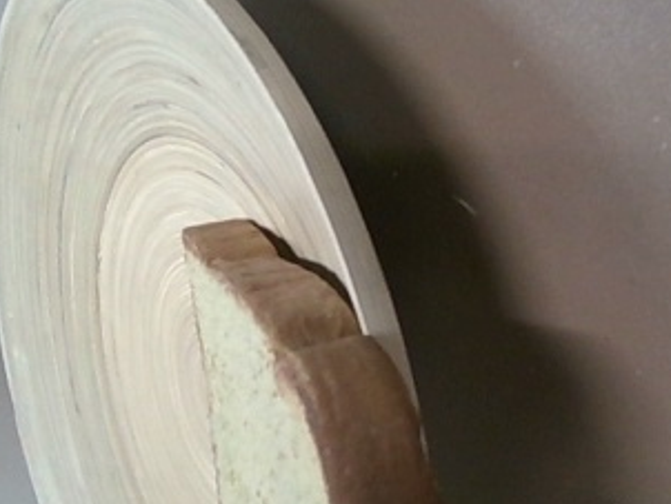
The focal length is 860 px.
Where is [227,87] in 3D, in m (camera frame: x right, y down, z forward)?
(-0.027, -0.042, 0.230)

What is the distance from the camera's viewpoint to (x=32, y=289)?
39.8 cm

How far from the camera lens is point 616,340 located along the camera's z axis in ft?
0.573

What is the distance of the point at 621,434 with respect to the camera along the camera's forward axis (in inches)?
6.99

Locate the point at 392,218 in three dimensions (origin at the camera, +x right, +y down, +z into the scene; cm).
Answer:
(1.6, -0.9, 23.2)

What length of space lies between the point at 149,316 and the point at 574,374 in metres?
0.202

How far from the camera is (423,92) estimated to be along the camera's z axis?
0.214 meters

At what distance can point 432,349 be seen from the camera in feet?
0.744

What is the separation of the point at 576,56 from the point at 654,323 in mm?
57

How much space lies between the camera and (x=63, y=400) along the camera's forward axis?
15.76 inches

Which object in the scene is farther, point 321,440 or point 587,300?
point 587,300

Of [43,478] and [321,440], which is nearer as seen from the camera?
[321,440]

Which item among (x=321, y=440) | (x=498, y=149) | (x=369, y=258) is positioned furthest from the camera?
(x=498, y=149)

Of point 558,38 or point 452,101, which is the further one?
point 452,101

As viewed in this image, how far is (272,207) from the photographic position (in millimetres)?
242

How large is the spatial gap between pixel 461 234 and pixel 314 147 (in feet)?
0.157

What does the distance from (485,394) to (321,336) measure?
63mm

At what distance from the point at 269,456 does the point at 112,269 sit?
0.197 metres

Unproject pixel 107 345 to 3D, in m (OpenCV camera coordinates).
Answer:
(-0.095, 0.040, 0.377)

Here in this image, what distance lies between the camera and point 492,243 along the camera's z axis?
0.664ft

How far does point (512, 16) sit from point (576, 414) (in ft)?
0.292

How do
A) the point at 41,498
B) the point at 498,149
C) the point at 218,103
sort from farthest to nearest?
the point at 41,498
the point at 218,103
the point at 498,149

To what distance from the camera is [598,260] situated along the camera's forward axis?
0.577 feet
